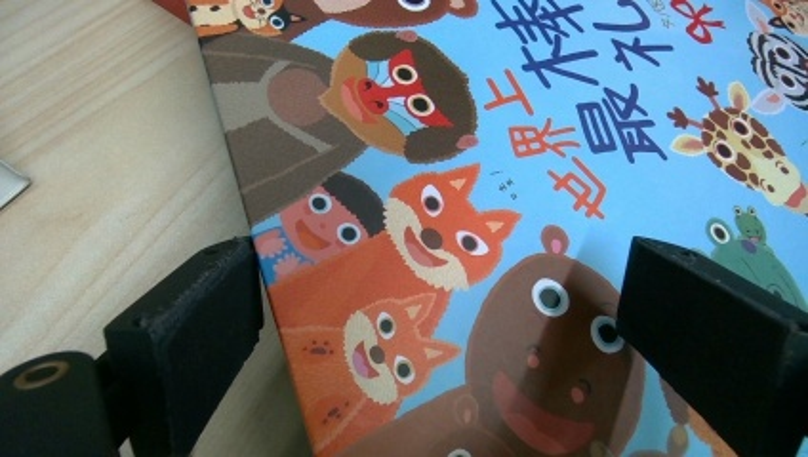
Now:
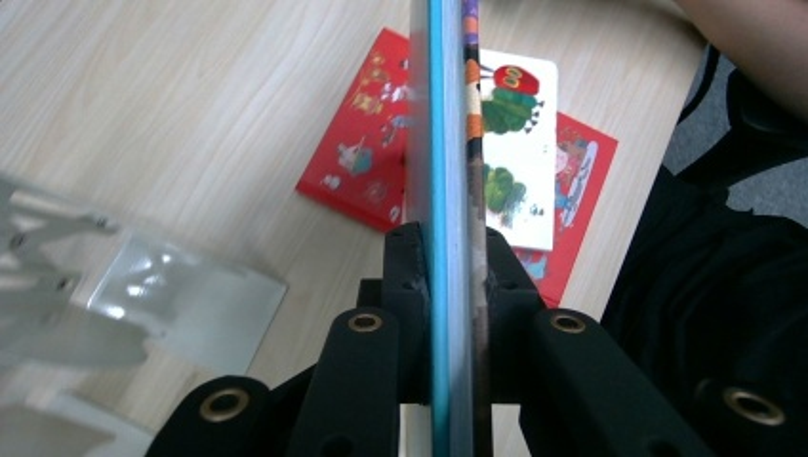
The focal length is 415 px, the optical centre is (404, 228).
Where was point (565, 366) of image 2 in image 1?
on the gripper
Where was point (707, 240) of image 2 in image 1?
out of view
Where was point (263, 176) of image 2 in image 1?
out of view
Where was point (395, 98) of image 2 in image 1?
out of view
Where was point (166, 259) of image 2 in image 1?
out of view
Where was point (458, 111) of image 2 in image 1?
moved
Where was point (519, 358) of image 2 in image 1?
on the gripper
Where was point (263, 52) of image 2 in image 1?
out of view
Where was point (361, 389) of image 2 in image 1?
on the gripper
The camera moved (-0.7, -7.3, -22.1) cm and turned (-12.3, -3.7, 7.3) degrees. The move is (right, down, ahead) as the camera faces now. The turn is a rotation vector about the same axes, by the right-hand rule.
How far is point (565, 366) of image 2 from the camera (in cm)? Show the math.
In image 1: it moves with the camera, so can't triangulate
Estimated depth ≈ 6.1 cm
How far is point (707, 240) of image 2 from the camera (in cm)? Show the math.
In image 1: out of view, so can't triangulate
Estimated depth ≈ 45.5 cm
